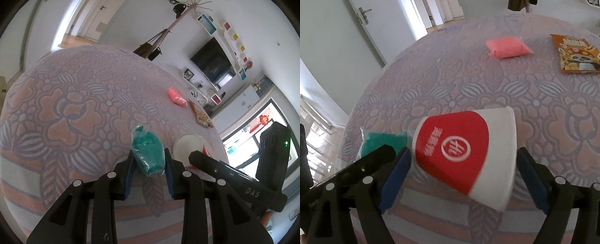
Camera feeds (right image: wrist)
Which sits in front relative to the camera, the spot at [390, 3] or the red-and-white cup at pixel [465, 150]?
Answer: The red-and-white cup at pixel [465, 150].
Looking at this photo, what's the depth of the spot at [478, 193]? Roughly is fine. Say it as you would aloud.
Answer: Ninety-two millimetres.
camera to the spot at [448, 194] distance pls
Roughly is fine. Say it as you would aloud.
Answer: One hundred twenty-five millimetres.
